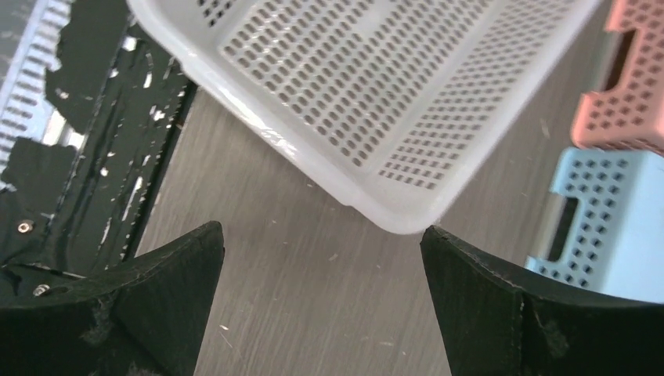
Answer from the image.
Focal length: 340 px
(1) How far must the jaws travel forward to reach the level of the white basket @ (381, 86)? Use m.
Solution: 0.227
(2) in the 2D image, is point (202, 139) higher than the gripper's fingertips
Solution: yes
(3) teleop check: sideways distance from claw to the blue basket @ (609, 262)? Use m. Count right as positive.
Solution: 0.281
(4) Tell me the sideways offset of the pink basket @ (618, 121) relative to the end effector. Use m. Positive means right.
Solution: 0.328
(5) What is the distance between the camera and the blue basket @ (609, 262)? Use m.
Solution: 0.330
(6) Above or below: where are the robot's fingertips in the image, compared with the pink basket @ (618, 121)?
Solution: below
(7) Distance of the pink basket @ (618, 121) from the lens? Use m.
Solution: 0.373
